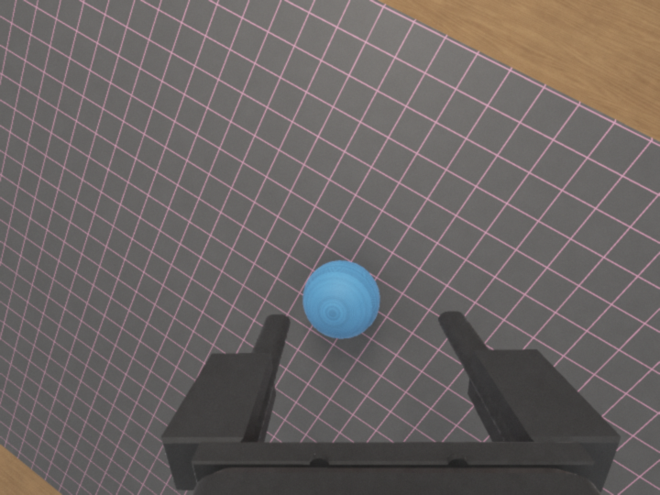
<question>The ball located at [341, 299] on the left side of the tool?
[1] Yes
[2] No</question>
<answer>1</answer>
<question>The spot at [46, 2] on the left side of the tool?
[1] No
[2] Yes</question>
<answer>2</answer>
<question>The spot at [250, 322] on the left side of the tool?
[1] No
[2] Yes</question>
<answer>2</answer>
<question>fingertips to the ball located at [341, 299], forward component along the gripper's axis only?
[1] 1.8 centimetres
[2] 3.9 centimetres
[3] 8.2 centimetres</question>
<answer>2</answer>
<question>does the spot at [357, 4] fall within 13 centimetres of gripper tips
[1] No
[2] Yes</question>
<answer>1</answer>
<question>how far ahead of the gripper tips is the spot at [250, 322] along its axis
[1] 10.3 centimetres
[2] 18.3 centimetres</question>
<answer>1</answer>
